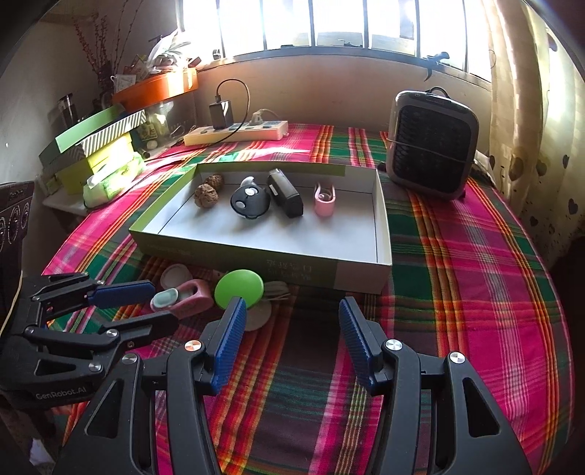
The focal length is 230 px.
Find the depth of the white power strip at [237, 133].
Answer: In camera coordinates, the white power strip at [237, 133] has a depth of 436 millimetres.
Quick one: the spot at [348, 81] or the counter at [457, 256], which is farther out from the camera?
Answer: Given the counter at [457, 256] and the spot at [348, 81], the farther one from the lens is the spot at [348, 81].
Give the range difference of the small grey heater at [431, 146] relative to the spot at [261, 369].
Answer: The camera's distance to the small grey heater at [431, 146] is greater than its distance to the spot at [261, 369] by 81 millimetres.
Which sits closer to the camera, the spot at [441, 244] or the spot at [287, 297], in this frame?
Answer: Checking the spot at [441, 244] against the spot at [287, 297], the one with less depth is the spot at [287, 297].
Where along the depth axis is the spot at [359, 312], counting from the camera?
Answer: In this image, the depth of the spot at [359, 312] is roughly 99 millimetres.
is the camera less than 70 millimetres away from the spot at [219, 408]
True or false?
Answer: False
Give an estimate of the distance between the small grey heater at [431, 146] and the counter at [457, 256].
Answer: From the small grey heater at [431, 146] to the counter at [457, 256] it is 131 millimetres.
